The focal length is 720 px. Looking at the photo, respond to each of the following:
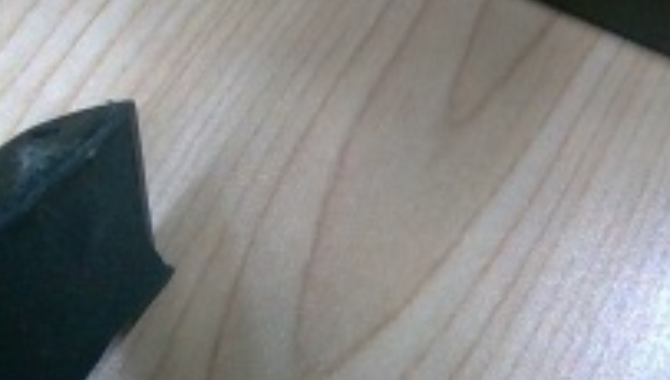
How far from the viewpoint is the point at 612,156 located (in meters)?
0.10

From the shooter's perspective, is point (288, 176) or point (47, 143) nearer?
point (47, 143)

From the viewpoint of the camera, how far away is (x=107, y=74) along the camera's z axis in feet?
0.36

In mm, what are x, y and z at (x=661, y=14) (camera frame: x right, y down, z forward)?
(45, -24, 92)

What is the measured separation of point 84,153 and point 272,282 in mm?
32

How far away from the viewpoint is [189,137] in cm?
10.6

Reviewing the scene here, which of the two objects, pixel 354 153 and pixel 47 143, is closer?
pixel 47 143

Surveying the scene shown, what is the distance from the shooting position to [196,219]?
0.334 ft

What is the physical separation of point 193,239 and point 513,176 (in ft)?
0.14

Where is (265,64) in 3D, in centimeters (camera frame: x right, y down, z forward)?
(-1.0, -1.9, 10.8)

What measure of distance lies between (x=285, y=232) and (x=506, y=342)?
0.106ft

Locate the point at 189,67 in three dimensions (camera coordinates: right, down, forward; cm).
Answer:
(-2.1, -1.8, 10.9)

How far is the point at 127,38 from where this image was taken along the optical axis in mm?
112

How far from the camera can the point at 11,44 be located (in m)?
0.11

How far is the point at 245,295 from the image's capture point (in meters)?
0.10

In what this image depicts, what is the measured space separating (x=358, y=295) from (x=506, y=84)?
0.04 m

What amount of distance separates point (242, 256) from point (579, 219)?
0.04m

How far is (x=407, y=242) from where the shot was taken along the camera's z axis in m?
0.10

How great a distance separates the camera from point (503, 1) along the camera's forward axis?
10.7 cm

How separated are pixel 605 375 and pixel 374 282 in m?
0.03
